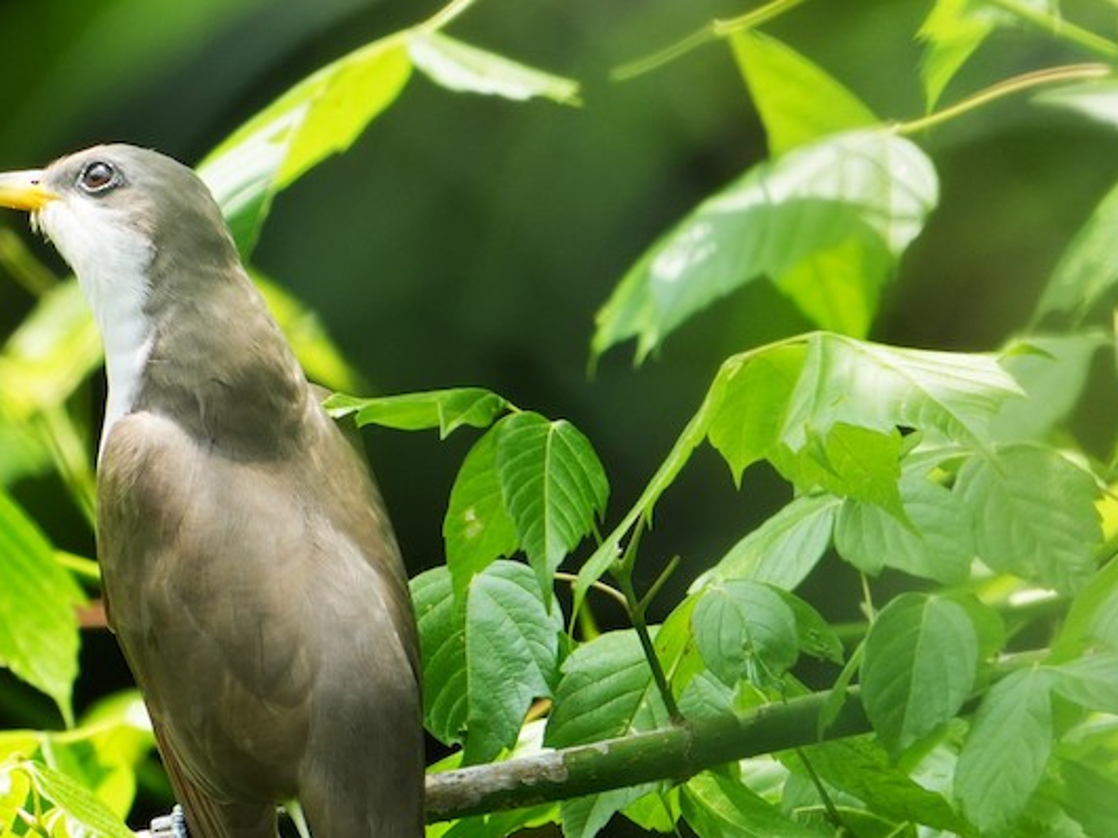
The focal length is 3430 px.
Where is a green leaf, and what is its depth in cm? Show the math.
Pixel: (836, 398)
Opposite edges: (681, 434), (1013, 380)
Size in pixels = sqrt((1013 - 681)^2 + (434 - 380)^2) = 336 px
Actual size ≈ 6.1 cm
Distance = focal length * actual size / size in pixels = 3430 * 6.1 / 336 = 62.3 cm
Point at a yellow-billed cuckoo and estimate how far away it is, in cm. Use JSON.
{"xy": [276, 670], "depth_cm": 74.5}
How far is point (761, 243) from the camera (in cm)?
81.5
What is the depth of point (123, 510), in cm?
80.2
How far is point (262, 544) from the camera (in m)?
0.770
